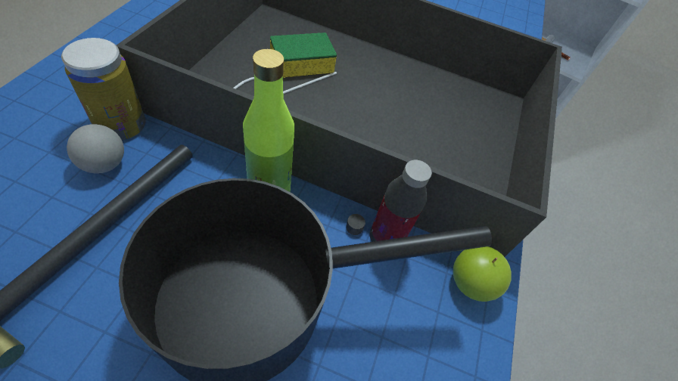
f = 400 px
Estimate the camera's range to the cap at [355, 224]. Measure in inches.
approximately 21.5 in
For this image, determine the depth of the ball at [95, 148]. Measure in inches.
approximately 20.1 in
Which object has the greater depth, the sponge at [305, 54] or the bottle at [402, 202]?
the sponge
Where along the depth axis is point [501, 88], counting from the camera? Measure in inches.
approximately 31.3 in
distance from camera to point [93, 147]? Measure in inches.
approximately 20.1 in
